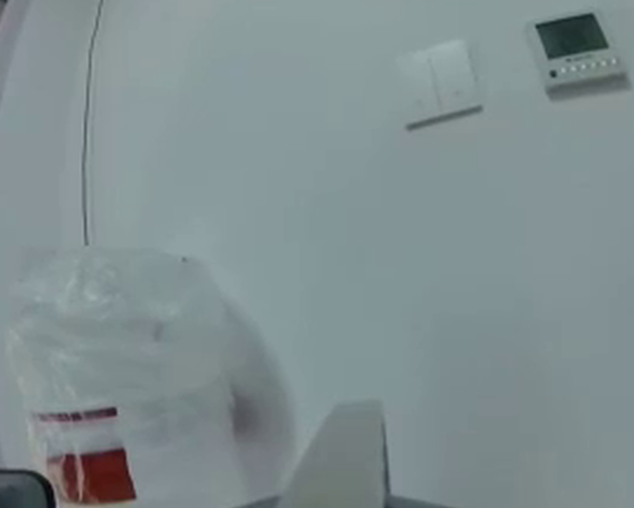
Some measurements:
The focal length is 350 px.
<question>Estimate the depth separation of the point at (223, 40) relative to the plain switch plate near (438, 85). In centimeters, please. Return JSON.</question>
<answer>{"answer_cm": 21.6}</answer>
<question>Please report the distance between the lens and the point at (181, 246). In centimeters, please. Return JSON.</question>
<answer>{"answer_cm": 57.1}</answer>
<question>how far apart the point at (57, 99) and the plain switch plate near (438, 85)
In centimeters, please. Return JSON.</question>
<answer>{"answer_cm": 110.8}</answer>
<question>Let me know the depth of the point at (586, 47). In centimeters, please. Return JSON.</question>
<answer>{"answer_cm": 29.1}</answer>
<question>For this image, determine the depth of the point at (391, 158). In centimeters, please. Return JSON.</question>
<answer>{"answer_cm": 39.3}</answer>
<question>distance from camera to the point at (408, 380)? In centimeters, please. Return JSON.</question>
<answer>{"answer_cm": 34.6}</answer>
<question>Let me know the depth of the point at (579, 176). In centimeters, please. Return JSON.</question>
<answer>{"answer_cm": 28.7}</answer>
